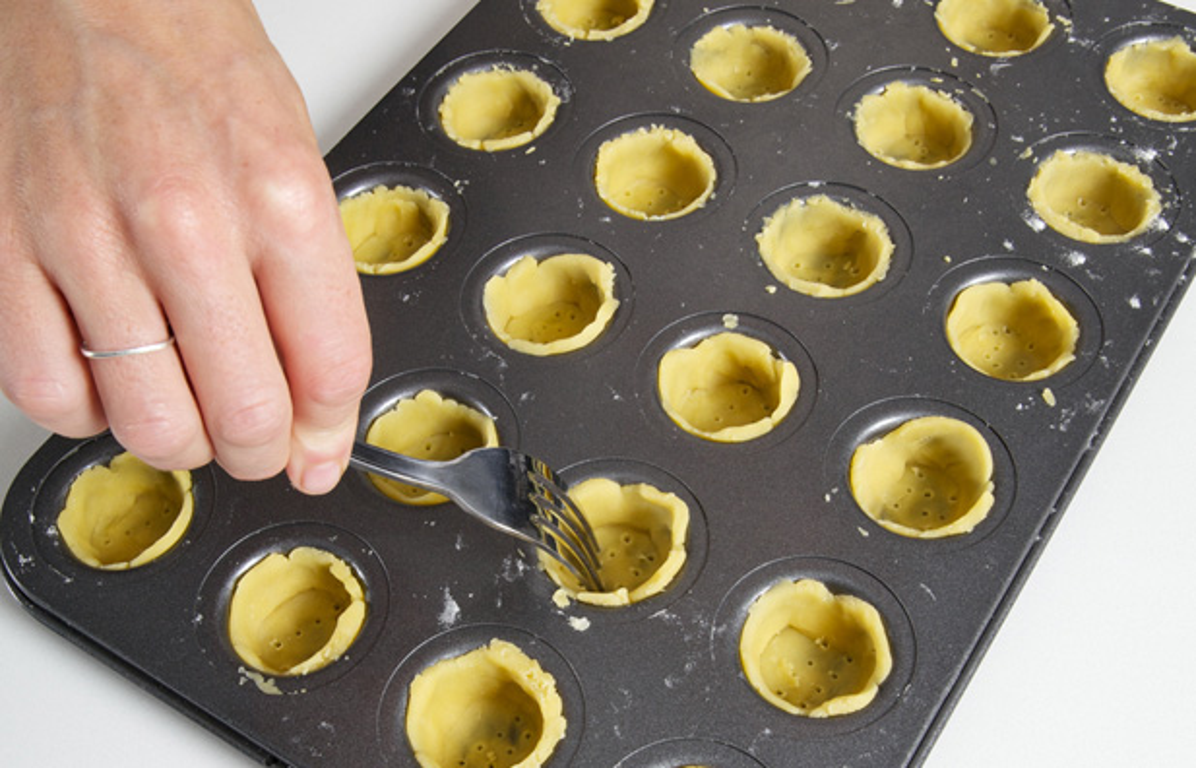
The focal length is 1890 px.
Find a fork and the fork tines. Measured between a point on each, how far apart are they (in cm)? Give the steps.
Fork: at (503, 499), depth ≈ 50.0 cm
Fork tines: at (565, 528), depth ≈ 50.0 cm
Gap across the image ≈ 1.8 cm
Depth gap = 50.0 - 50.0 = 0.0 cm
Distance = √(gap across the image² + depth gap²) = √(1.8² + 0.0²) = 1.8 cm
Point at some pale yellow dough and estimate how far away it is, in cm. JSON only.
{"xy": [815, 650], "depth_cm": 52.0}
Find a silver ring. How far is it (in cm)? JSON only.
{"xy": [126, 352], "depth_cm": 39.9}
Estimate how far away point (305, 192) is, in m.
0.400
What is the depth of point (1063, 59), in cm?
62.8
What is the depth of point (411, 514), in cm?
52.3
